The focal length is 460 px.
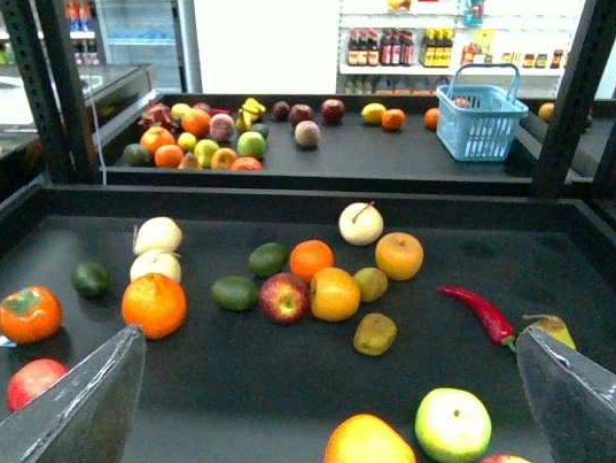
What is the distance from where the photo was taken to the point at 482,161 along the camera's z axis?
1.618 metres

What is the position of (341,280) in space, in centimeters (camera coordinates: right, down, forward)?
(5.3, 8.0, 74.2)

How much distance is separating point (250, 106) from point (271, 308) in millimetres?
1518

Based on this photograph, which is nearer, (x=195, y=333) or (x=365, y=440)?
(x=365, y=440)

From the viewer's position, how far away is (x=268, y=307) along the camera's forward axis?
72.6cm

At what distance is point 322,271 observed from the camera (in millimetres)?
763

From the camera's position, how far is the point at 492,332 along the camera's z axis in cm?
72.9

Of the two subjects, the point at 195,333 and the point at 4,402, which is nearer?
the point at 4,402

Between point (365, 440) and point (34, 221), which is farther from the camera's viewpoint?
point (34, 221)

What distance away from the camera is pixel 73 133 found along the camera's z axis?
3.264ft

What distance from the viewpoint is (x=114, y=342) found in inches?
3.41

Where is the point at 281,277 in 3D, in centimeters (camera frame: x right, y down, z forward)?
(-4.4, 7.6, 75.0)

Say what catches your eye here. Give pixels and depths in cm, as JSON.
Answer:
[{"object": "lemon", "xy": [373, 114], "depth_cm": 203.8}, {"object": "red chilli", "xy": [481, 314], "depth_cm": 76.9}, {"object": "orange-yellow fruit", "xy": [334, 294], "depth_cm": 72.7}, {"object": "green-white apple", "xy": [454, 426], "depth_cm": 51.5}]

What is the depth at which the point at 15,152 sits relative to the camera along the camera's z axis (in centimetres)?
106.3

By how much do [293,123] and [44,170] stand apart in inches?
41.05

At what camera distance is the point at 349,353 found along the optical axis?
697 millimetres

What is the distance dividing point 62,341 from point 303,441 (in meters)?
0.416

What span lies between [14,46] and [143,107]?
1.093 metres
